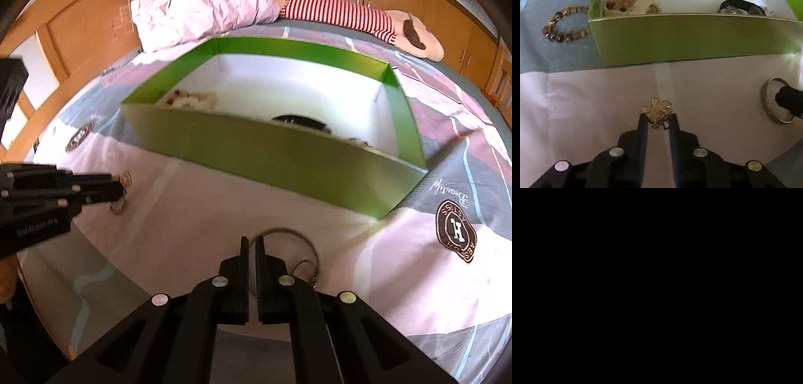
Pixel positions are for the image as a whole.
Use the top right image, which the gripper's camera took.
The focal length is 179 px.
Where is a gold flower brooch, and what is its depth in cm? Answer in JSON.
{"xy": [658, 111], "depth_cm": 12.9}
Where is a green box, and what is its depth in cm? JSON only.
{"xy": [686, 40], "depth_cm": 15.7}
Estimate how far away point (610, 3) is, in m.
0.180
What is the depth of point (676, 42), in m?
0.157
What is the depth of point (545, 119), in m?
0.149
